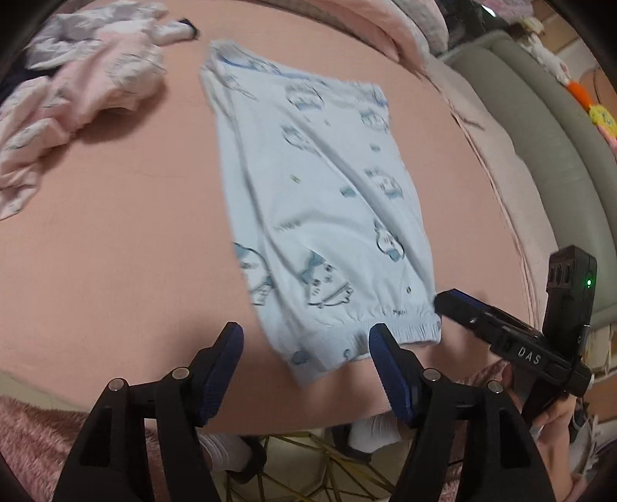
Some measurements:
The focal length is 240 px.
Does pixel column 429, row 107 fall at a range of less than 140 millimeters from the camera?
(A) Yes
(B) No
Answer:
(B)
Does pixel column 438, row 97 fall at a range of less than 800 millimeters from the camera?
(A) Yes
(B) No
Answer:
(A)
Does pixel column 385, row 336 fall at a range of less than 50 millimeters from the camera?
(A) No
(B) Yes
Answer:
(A)
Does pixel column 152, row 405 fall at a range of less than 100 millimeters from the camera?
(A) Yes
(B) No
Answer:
(A)
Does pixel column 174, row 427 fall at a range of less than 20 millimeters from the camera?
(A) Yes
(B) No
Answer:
(B)
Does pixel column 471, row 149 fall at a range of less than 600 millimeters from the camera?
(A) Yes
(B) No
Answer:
(A)
